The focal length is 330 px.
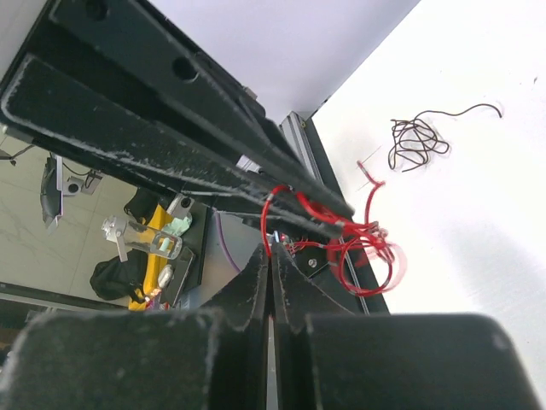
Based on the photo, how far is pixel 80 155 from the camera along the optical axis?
141 millimetres

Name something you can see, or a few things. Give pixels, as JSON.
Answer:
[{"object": "dark curly wire", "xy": [417, 137]}]

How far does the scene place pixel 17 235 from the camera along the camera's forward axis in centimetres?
224.3

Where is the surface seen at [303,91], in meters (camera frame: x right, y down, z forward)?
(0.066, -0.263, 0.743)

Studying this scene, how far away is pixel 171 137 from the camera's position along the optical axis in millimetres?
123

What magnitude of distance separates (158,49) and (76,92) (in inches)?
1.25

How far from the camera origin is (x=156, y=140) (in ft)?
0.40

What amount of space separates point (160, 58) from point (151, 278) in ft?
7.49

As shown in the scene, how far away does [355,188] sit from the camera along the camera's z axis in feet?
1.71

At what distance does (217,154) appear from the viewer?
0.12 m

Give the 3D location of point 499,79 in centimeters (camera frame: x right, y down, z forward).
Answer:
(27.1, -15.7, 39.6)

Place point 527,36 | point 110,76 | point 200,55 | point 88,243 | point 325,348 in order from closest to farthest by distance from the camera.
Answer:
point 325,348
point 110,76
point 200,55
point 527,36
point 88,243

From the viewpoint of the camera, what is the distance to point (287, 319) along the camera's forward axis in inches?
2.67

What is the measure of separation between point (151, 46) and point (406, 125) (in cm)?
43.3

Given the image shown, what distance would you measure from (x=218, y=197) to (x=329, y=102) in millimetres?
552

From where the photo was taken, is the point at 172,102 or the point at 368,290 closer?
the point at 172,102

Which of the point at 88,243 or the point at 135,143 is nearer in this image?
the point at 135,143

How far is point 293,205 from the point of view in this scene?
0.12 m
